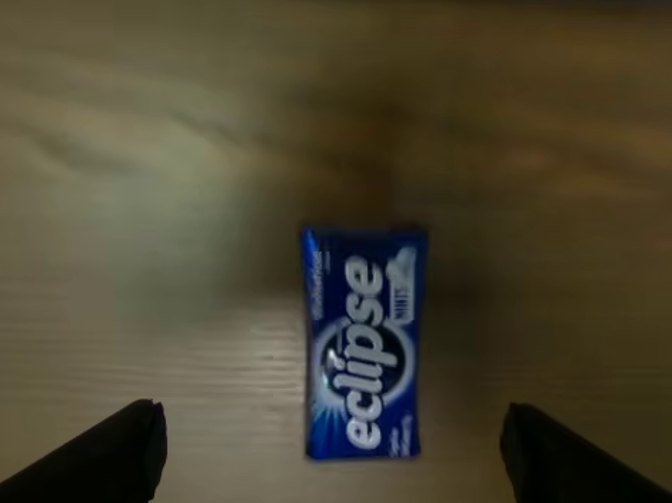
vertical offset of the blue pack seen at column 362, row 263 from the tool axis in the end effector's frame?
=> 0.4 inches up
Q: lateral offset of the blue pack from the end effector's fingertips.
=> 0.2 inches to the right
